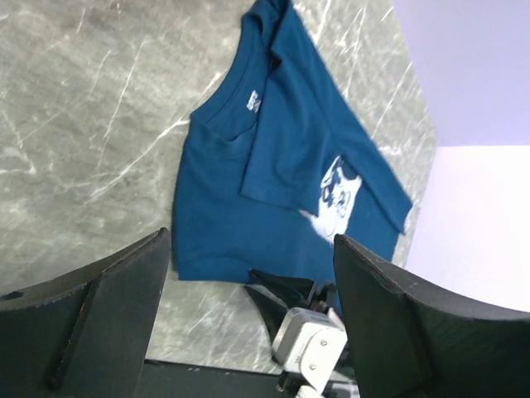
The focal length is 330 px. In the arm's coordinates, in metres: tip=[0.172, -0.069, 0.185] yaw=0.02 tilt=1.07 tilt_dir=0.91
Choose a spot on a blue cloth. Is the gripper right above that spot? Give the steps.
Blue cloth: pixel (282, 172)
Where the gripper would land: (94, 202)
Error right in the picture ≈ 0.231 m
Error up in the picture ≈ 0.019 m
Picture right, in the arm's axes = (cos(yaw), sin(yaw)) = (cos(0.02), sin(0.02)) = (1.000, 0.020)
Picture up, in the arm's axes = (-sin(yaw), cos(yaw)) = (-0.020, 1.000)
Move = error right · picture right + error up · picture up = 0.231 · (1.000, 0.020) + 0.019 · (-0.020, 1.000) = (0.231, 0.024) m
New position = tip + move = (0.172, -0.069) + (0.231, 0.024) = (0.403, -0.045) m
Length of the move = √(0.231² + 0.024²) = 0.232 m
Lined up (within 0.02 m)? 0.232 ≥ 0.02, so no
